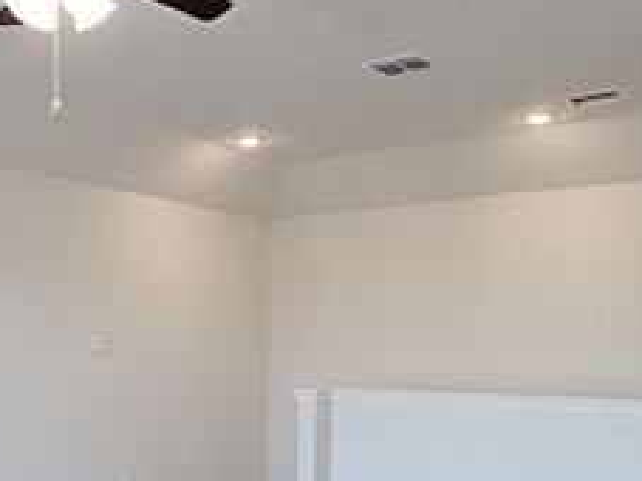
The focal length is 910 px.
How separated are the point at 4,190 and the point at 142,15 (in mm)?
1726

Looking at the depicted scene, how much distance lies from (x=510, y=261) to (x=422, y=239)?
60cm

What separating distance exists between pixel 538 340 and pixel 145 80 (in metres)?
2.98

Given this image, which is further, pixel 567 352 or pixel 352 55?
pixel 567 352

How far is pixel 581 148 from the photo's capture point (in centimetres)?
543

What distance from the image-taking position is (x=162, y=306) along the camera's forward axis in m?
5.80

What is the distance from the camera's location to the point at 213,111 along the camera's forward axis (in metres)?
4.85

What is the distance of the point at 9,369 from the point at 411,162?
9.05ft

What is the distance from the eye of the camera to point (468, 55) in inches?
161

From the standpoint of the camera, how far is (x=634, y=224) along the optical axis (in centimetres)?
563

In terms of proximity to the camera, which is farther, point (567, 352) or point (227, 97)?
point (567, 352)

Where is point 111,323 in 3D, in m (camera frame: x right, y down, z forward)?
(-1.28, 0.51, 5.40)

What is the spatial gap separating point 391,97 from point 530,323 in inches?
76.4

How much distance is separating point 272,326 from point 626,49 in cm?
347

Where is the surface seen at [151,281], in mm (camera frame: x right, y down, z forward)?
(-1092, 263, 5727)

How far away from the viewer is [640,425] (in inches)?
179

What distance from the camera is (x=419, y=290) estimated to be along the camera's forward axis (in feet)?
20.5

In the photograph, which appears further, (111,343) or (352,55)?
(111,343)

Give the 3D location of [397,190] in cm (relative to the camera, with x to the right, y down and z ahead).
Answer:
(47, -31, 618)

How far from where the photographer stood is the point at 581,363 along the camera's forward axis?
5719 millimetres

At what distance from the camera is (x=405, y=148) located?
18.9 ft
